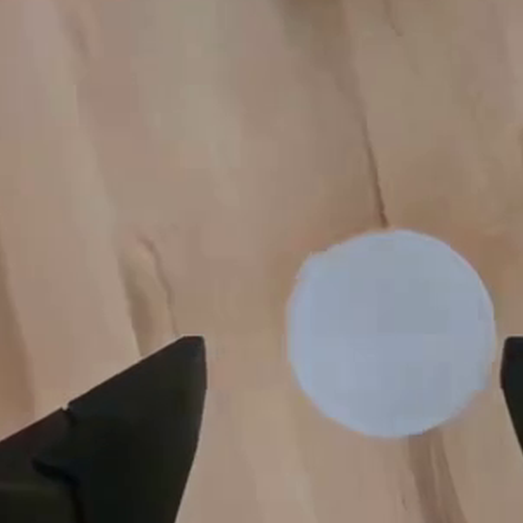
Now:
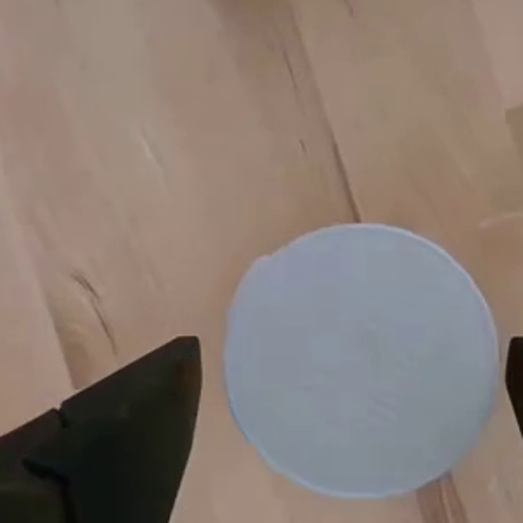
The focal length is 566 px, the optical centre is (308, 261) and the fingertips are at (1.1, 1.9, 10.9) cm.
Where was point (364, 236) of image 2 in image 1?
[397, 243]
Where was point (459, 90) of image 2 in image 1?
[482, 108]
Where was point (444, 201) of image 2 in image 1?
[459, 206]
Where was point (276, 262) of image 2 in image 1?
[326, 261]
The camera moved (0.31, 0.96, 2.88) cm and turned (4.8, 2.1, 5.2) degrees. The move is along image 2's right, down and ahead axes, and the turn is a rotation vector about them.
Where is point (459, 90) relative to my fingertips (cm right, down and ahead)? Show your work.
Same point in image 1: (482, 108)
Lens distortion: small
With the camera's turn undone = (482, 108) rotated by (-4.8, -2.1, -5.2) degrees = (444, 145)
Disparity in y = 145 - 90 = 55 px
Pixels from centre = 145 - 261 = -116 px
Depth = (focal length * move down - pixels from centre * move ahead) / disparity = (566 * 0.96 - (-116) * 2.88) / 55 = (543.36 - (-334.08)) / 55 = 877.44 / 55 = 16.0 cm
Right of the camera = (x - centre x) * depth / focal length = (459 - 308) * 16.0 / 566 = 4.3 cm
Down from the camera = (y - centre y) * depth / focal length = (90 - 261) * 16.0 / 566 = -4.8 cm
From the fingertips = (right, down, depth) - fingertips = (4.3, -4.8, 16.0) - (1.1, 1.9, 10.9) = (3.2, -6.7, 5.1) cm
Would closing now pinch that exact spot? no
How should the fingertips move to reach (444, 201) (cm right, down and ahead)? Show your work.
Same point in image 1: (459, 206)
Lens distortion: small
With the camera's turn undone = (459, 206) rotated by (-4.8, -2.1, -5.2) degrees = (433, 241)
Disparity in y = 241 - 201 = 40 px
Pixels from centre = 241 - 261 = -20 px
Depth = (focal length * move down - pixels from centre * move ahead) / disparity = (566 * 0.96 - (-20) * 2.88) / 40 = (543.36 - (-57.6)) / 40 = 600.96 / 40 = 15.0 cm
Right of the camera = (x - centre x) * depth / focal length = (444 - 308) * 15.0 / 566 = 3.6 cm
Down from the camera = (y - centre y) * depth / focal length = (201 - 261) * 15.0 / 566 = -1.6 cm
From the fingertips = (right, down, depth) - fingertips = (3.6, -1.6, 15.0) - (1.1, 1.9, 10.9) = (2.5, -3.5, 4.1) cm
Would closing now pinch that exact spot? no
